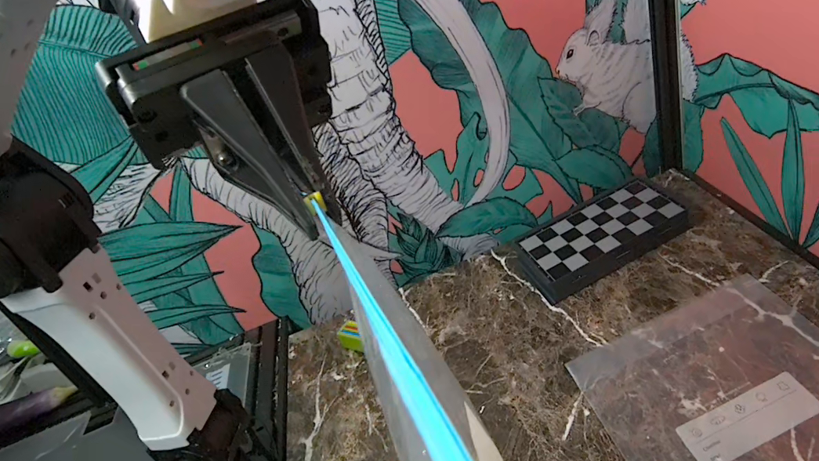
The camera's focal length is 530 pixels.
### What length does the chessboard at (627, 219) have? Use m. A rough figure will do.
0.25 metres.

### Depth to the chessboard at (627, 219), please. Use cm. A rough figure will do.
78 centimetres.

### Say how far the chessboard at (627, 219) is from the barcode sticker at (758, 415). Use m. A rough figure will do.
0.32 metres.

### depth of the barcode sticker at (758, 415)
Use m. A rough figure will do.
0.54 metres.

